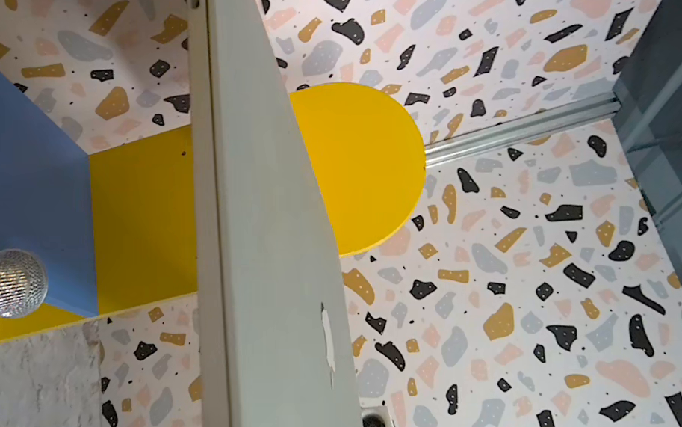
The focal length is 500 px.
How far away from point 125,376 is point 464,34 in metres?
0.730

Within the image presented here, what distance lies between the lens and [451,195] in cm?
92.3

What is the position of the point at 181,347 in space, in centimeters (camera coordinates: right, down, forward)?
(-28.1, 22.0, 83.8)

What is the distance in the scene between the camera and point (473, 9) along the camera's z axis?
67.8 centimetres

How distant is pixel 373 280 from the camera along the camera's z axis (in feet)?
2.899

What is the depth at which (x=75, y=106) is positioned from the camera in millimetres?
607

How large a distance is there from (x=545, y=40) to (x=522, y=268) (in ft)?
1.081

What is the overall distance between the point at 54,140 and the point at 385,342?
0.583 m

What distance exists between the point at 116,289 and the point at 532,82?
682 mm

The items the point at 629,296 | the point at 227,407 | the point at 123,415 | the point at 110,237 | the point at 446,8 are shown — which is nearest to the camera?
the point at 227,407

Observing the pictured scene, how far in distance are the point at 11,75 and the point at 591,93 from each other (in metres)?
0.874

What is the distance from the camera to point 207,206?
98mm

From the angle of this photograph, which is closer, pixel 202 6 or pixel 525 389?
pixel 202 6

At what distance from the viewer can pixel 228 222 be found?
9.7cm

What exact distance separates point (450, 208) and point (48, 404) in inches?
27.25

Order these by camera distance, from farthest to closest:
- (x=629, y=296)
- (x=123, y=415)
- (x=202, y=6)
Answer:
(x=629, y=296) → (x=123, y=415) → (x=202, y=6)

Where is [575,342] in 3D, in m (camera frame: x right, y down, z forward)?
(0.347, 0.186, 0.851)

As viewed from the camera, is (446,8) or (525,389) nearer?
(446,8)

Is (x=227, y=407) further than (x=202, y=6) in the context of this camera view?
No

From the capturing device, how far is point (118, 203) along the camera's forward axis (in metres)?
0.560

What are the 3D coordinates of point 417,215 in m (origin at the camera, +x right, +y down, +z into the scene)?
(0.124, 0.006, 0.916)

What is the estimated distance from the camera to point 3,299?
30.2cm

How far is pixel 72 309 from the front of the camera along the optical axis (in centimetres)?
48.2
